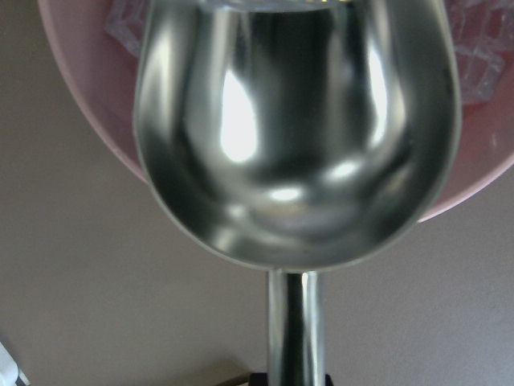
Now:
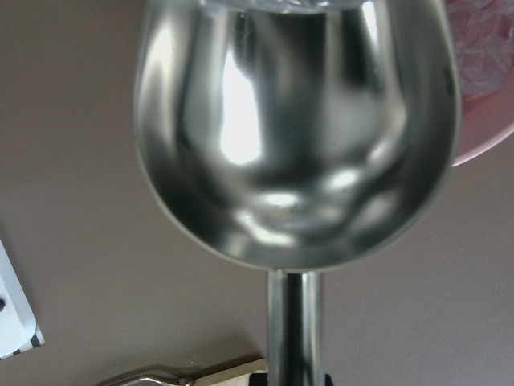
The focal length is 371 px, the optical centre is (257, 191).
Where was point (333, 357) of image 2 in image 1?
[326, 370]
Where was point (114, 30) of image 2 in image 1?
[32, 44]
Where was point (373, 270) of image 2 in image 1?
[361, 282]
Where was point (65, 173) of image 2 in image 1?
[12, 213]
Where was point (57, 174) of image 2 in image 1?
[3, 215]
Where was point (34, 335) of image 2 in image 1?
[18, 378]
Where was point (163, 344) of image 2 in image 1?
[150, 374]
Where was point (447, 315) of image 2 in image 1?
[442, 319]
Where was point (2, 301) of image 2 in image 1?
out of view
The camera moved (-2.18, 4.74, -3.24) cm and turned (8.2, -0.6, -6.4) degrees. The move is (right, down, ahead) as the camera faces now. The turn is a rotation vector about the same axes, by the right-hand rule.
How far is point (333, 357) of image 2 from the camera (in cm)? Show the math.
Same point in image 1: (326, 370)
Lens distortion: small
Without the rotation = (326, 370) rotated by (-8.2, 0.6, 6.4) degrees = (311, 449)
Parallax in y = 449 − 357 = 92 px
Pixels from centre = 449 − 191 = 258 px
Depth = (focal length × move down − pixels from centre × move ahead) / parallax = (371 × 4.74 − 258 × (-3.24)) / 92 = (1758.54 − (-835.92)) / 92 = 2594.46 / 92 = 28.2 cm
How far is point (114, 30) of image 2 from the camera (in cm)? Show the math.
Same point in image 1: (32, 44)
Lens distortion: small
Without the rotation = (32, 44) rotated by (-8.2, 0.6, 6.4) degrees = (62, 81)
Parallax in x = 62 − 114 = -52 px
Pixels from centre = 62 − 257 = -195 px
Depth = (focal length × move right − pixels from centre × move ahead) / parallax = (371 × (-2.18) − (-195) × (-3.24)) / (-52) = (-808.78 − 631.8) / (-52) = -1440.58 / (-52) = 27.7 cm
